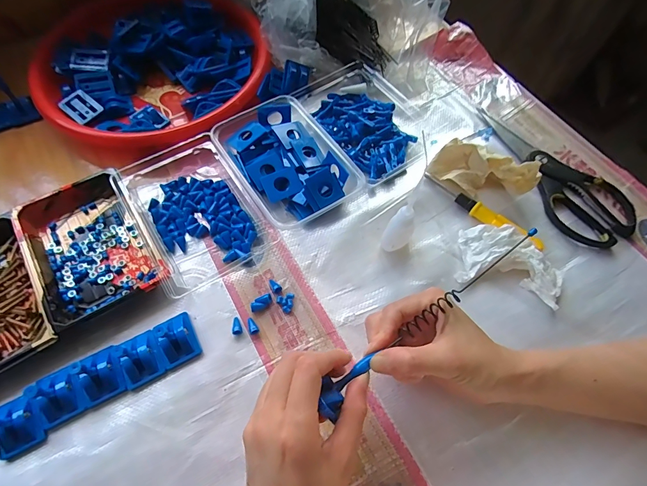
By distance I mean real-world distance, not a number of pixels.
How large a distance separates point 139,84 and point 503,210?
499mm

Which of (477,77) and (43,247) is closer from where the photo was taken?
(43,247)

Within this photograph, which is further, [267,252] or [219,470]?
[267,252]

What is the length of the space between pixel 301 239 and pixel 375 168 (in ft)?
0.405

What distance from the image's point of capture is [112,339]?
1.129ft

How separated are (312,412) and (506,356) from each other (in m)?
0.163

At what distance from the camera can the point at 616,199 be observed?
0.419 meters

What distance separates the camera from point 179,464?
293mm

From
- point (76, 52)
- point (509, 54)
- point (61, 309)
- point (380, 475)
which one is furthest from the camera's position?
point (509, 54)

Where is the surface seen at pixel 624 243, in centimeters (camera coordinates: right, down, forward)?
(32.7, 0.0, 39.2)

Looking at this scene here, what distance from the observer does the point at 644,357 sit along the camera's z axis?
298 millimetres

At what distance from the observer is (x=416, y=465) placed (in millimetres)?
294

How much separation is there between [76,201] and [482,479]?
1.589ft

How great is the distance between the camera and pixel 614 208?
420 millimetres

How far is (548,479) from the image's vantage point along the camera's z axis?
0.960 feet

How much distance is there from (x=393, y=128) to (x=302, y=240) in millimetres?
191

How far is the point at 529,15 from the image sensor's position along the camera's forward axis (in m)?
1.100

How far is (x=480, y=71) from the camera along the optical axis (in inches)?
20.64

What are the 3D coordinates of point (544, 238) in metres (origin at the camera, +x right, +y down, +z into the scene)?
(0.245, -0.005, 0.401)

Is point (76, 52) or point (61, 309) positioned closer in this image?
point (61, 309)

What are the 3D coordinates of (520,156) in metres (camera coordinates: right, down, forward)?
(0.244, -0.107, 0.447)

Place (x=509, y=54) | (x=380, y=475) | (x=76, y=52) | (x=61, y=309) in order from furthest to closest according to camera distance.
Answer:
(x=509, y=54)
(x=76, y=52)
(x=61, y=309)
(x=380, y=475)

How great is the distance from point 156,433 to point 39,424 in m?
0.098
